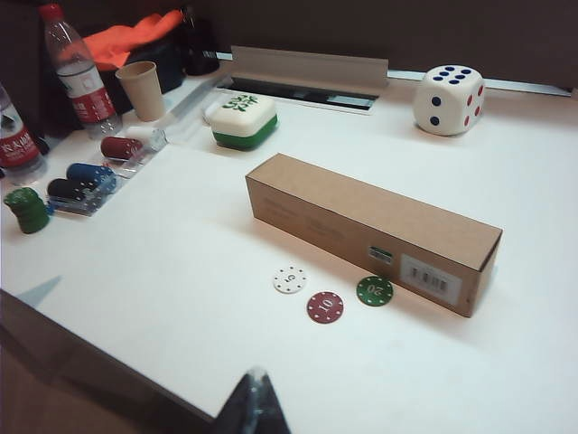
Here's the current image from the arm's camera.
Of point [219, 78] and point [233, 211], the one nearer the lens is point [233, 211].
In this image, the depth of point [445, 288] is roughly 16 inches.
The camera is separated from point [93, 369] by 45 inches.
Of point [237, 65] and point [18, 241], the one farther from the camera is point [237, 65].
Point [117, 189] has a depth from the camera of 25 inches.
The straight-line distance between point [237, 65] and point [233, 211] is 19 inches.
